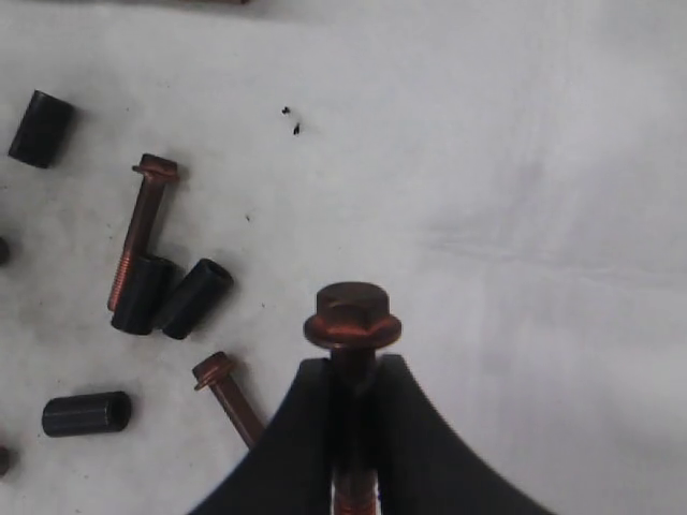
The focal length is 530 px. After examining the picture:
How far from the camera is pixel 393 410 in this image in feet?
0.298

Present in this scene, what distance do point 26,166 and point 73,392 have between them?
112 mm

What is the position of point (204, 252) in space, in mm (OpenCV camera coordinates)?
(-66, 8, 241)

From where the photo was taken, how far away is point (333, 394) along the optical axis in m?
0.099

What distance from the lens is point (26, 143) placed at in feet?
0.802

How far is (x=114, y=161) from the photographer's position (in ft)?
0.828

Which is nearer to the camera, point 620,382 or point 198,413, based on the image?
point 620,382

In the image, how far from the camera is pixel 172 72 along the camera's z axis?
249mm

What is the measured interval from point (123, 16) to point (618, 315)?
0.258 meters

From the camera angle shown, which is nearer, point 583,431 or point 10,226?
point 583,431

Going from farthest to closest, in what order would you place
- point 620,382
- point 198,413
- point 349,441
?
point 198,413 → point 620,382 → point 349,441

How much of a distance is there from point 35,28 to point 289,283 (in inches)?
7.21

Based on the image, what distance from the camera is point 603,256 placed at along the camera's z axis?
208mm

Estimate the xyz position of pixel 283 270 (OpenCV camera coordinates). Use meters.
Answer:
(-0.029, 0.016, 0.234)

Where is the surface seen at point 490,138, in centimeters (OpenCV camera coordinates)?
(5.9, -4.0, 22.0)

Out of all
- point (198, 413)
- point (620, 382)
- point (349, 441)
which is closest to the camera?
point (349, 441)

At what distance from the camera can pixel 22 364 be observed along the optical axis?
25.5 centimetres

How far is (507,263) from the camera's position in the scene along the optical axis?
0.707 ft

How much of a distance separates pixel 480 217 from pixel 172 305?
0.136m

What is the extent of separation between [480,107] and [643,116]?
0.062 metres

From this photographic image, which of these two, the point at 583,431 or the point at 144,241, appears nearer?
the point at 583,431

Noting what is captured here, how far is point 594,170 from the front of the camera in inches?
8.30

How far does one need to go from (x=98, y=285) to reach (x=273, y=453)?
0.201 meters
